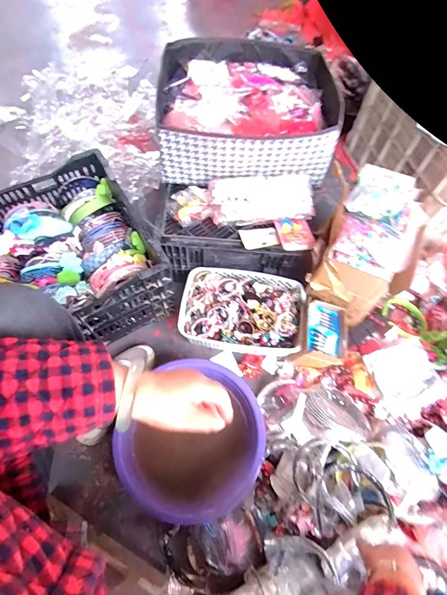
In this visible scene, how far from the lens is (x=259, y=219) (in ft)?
2.46

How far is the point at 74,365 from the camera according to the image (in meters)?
0.30

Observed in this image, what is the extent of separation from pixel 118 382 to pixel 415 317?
84.9 centimetres

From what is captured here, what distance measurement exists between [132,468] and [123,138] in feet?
3.40

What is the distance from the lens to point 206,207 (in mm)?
749

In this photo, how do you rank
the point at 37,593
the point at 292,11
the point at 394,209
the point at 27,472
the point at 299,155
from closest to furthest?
1. the point at 37,593
2. the point at 27,472
3. the point at 394,209
4. the point at 299,155
5. the point at 292,11

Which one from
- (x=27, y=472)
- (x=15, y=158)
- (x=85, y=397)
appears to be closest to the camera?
(x=85, y=397)

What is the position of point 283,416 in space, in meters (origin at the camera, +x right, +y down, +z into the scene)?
(0.137, 0.275, 0.741)

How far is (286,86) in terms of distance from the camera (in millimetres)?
791

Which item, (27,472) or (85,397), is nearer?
(85,397)

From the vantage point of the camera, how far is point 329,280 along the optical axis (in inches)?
27.22

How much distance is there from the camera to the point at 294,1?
158.8 cm

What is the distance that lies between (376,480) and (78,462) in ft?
2.01

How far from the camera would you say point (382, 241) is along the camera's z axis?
2.128 feet

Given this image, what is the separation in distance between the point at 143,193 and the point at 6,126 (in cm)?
49.3

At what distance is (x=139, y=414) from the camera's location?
31.5cm

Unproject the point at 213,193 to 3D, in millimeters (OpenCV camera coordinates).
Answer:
(-22, -232, 716)

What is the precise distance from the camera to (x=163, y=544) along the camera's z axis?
62.2cm

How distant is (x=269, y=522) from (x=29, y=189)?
930 millimetres

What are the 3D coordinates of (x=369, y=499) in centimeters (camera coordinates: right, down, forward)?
(28.2, 39.0, 61.9)

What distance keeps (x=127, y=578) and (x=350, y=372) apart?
2.049 feet
